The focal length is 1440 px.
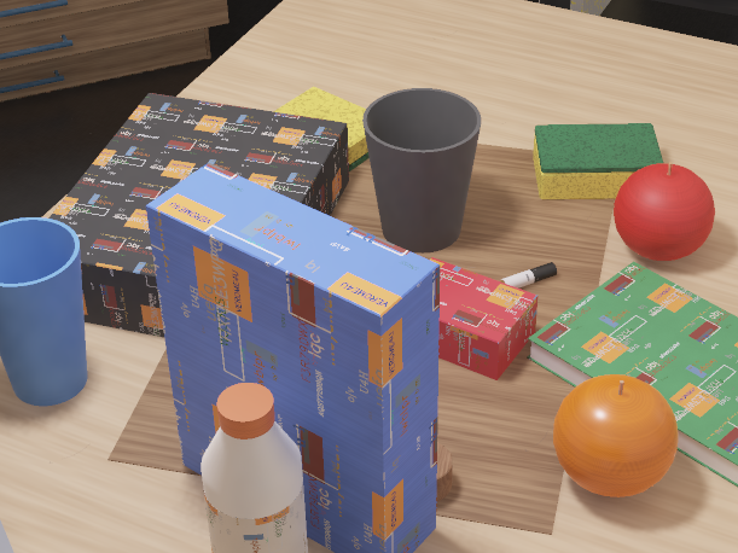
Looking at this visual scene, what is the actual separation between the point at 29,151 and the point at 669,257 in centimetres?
197.2

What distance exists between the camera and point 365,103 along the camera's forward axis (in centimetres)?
127.7

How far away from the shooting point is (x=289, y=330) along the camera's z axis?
0.78 m

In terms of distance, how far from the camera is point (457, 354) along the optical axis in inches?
39.30

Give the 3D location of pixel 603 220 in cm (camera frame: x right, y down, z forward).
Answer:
(18.5, -4.4, 113.4)

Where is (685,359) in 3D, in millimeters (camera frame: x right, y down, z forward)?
(216, 57, 979)

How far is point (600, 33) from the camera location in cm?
136.6

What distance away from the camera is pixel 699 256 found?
1.10 metres

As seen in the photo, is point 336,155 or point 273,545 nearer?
point 273,545

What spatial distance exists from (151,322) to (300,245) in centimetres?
28.6

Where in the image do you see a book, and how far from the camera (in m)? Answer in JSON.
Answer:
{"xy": [693, 366], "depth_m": 0.973}

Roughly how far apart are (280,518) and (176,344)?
0.14 metres

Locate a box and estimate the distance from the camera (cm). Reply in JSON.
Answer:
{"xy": [482, 320], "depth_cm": 98.7}

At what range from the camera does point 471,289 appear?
1.01 m

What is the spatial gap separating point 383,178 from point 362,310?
0.35 m

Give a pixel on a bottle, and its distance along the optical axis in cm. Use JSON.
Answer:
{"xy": [254, 484], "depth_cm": 76.9}

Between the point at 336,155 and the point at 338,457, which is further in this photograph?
the point at 336,155

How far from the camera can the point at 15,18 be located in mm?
2600

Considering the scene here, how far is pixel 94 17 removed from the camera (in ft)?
8.80

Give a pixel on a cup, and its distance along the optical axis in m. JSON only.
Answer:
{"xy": [33, 309], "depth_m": 0.919}

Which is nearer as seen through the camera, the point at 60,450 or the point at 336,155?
the point at 60,450
